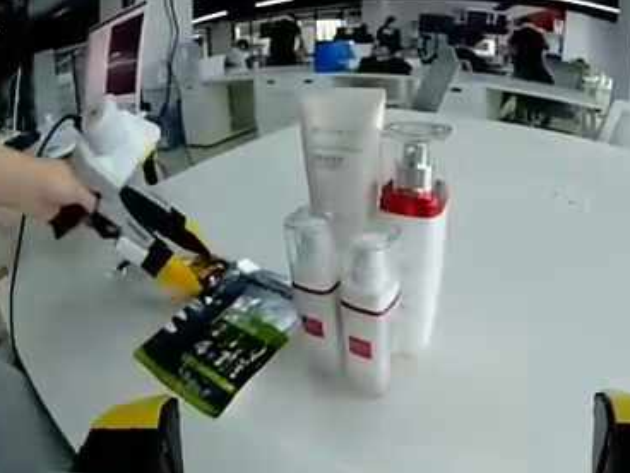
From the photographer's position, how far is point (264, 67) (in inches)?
148.15

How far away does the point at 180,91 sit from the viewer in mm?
3530

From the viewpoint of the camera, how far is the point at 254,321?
1.005ft

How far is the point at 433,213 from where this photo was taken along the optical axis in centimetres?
19.8

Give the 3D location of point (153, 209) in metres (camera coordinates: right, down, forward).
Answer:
(-0.177, -0.028, 0.367)

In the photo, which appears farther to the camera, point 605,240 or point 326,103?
point 605,240

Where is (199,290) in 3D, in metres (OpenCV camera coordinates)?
(-0.118, 0.053, 0.351)

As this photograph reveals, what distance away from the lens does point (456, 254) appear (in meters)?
0.373

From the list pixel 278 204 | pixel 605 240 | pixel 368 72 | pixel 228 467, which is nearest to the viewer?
pixel 228 467

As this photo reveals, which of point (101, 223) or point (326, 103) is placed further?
point (101, 223)

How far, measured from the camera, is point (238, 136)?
3789mm

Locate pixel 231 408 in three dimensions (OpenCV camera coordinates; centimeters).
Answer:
(-6.3, 12.0, 23.3)

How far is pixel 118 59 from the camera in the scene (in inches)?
25.81

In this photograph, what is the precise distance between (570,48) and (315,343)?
603.2cm

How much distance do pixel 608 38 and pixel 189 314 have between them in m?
6.274

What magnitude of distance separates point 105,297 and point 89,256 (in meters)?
0.127

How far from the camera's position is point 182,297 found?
13.81 inches

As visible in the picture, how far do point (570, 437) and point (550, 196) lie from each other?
1.416 ft

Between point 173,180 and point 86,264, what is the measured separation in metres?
0.287

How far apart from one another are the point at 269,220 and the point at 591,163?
696mm

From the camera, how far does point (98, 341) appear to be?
299 mm

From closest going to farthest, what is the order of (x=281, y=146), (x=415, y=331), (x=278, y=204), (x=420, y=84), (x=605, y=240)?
(x=415, y=331) → (x=605, y=240) → (x=278, y=204) → (x=281, y=146) → (x=420, y=84)

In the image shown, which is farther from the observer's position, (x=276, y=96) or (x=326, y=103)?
(x=276, y=96)
